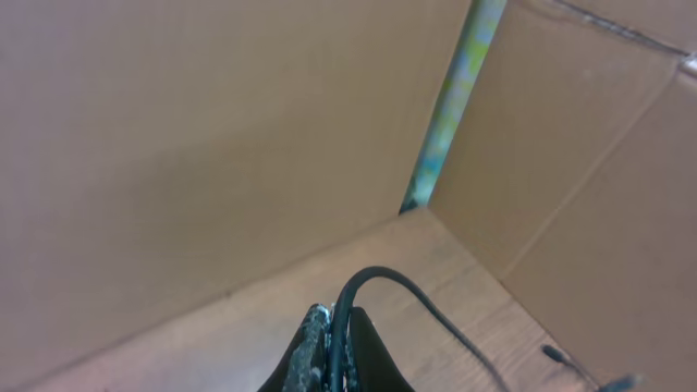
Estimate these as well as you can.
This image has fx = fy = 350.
depth reading for the surface at <545, 217>: 531mm
3D dist the surface at <93, 212> to the surface at <647, 56>: 598mm
greater camera distance (the surface at <543, 241>, the surface at <93, 212>): The surface at <543, 241>
the surface at <538, 299> camera range: 598mm
